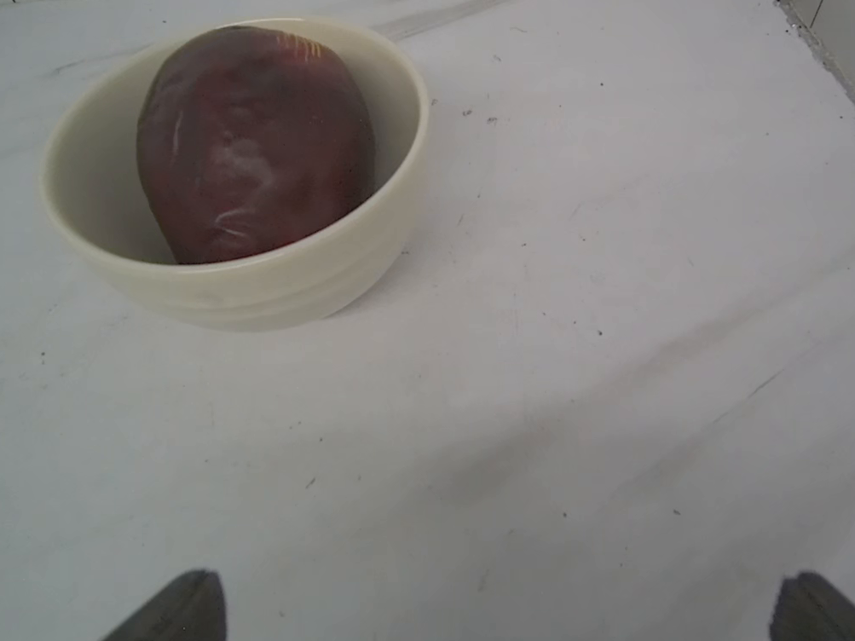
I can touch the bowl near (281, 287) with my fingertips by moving 2.4 inches to the left, 0.6 inches up and 2.9 inches forward.
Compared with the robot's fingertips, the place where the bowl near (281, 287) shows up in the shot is higher.
